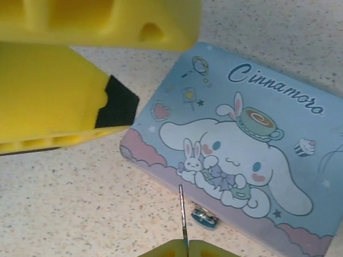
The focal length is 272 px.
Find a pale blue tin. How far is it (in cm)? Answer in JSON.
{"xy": [274, 158], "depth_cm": 20.5}
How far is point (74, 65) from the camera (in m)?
0.106
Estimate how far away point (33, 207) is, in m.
0.300
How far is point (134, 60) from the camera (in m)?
0.347
